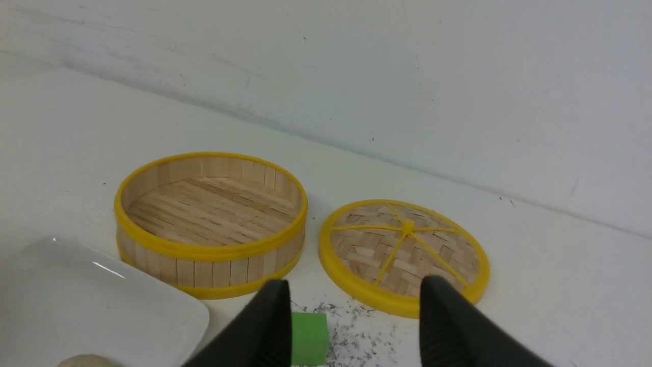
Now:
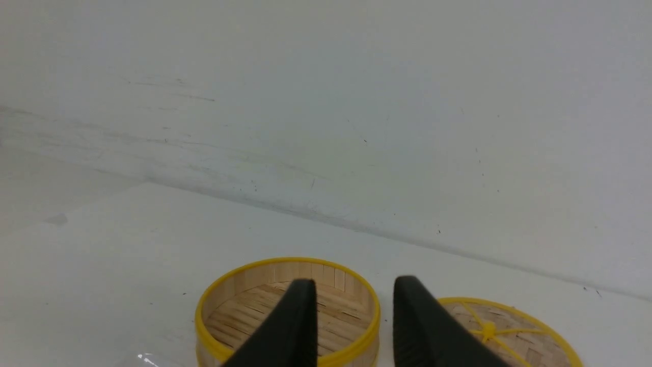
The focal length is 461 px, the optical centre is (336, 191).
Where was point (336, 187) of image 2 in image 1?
[272, 87]
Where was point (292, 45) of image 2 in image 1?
out of view
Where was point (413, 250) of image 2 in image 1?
[345, 156]
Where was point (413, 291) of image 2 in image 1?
on the gripper
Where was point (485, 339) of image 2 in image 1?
[404, 236]
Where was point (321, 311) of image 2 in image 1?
[248, 205]
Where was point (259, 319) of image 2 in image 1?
[184, 210]
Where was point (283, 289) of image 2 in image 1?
[211, 184]
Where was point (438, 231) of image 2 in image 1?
[371, 139]
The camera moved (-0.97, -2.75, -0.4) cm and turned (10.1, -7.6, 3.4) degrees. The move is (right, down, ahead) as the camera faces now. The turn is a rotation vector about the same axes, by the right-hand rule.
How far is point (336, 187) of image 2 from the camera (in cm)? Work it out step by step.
Match in image 1: (272, 87)
Lens distortion: small
Corrected for the turn = (272, 87) rotated by (-10.1, 7.6, -3.4) degrees = (331, 173)
Shift in y = 173 − 187 = -14 px
Pixels from centre = 173 − 191 = -18 px
Depth = (focal length × move down − pixels from centre × move ahead) / shift = (461 × (-2.75) − (-18) × (-0.4)) / (-14) = (-1267.75 − 7.2) / (-14) = -1274.95 / (-14) = 91.1 cm
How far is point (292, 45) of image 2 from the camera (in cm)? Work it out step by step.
Match in image 1: out of view, so can't triangulate
Estimated depth ≈ 83.1 cm
